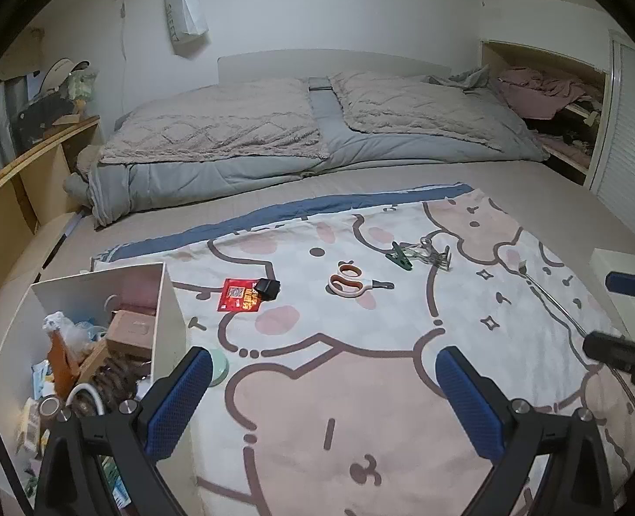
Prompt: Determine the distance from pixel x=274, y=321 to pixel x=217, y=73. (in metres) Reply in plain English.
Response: Just about 1.002 metres.

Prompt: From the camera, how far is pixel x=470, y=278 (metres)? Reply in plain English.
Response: 0.389 metres or so.

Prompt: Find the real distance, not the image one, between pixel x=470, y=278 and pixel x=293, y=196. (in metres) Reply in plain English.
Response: Around 0.449 metres.

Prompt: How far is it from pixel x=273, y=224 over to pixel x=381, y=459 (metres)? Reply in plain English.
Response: Roughly 0.407 metres.

